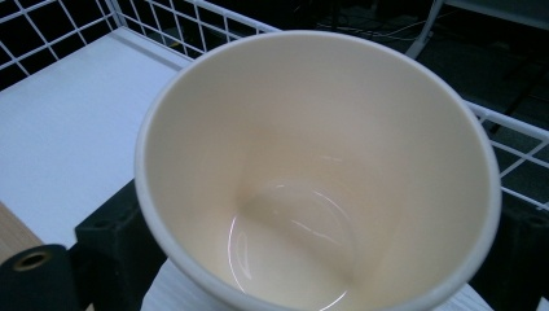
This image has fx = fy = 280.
the spot at (84, 74) depth (from camera) = 21.4 cm
the spot at (532, 16) camera depth = 135.9 cm
the spot at (304, 196) depth estimate = 13.9 cm
closer one (the spot at (350, 22), the spot at (495, 121)) = The spot at (495, 121)
